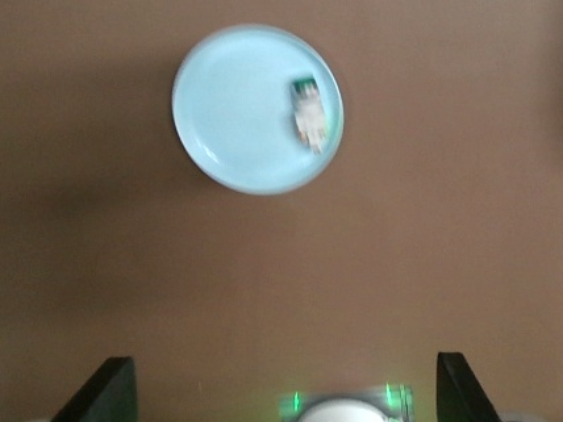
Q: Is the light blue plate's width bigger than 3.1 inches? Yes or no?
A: yes
